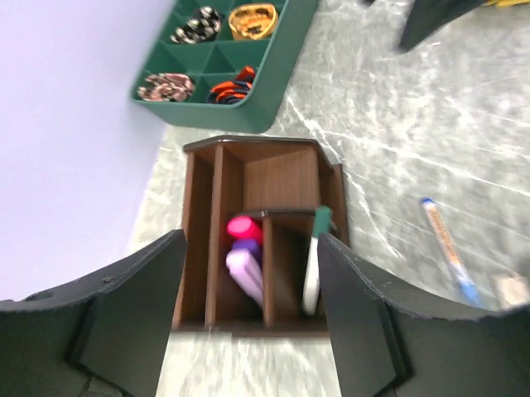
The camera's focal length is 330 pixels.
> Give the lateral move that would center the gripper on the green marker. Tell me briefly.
From here, 5.8 centimetres to the right.
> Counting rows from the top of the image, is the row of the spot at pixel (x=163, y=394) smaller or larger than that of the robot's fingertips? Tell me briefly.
The row number is larger for the spot at pixel (x=163, y=394).
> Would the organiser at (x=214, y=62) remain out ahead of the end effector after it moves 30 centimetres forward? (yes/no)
yes
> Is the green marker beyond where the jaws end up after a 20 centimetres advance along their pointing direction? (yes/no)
no
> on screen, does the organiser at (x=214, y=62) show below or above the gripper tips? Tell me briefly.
The organiser at (x=214, y=62) appears above the gripper tips in the frame.
